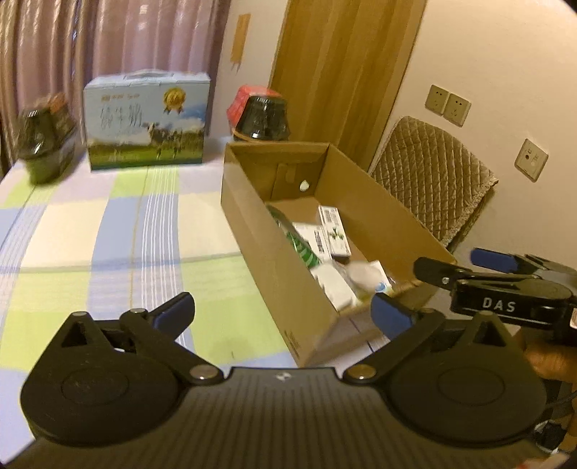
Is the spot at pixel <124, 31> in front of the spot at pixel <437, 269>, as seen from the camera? Nope.
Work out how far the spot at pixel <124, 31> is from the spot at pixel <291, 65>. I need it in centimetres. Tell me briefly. About 102.7 centimetres apart.
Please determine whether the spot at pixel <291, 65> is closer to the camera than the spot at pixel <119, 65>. Yep.
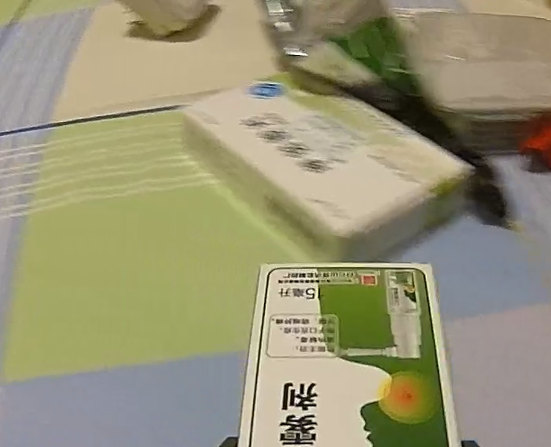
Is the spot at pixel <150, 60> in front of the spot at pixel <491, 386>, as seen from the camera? Nope.
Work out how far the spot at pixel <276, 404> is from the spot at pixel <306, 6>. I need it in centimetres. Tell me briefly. About 25.4 centimetres apart.
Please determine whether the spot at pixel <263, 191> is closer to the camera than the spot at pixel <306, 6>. Yep.
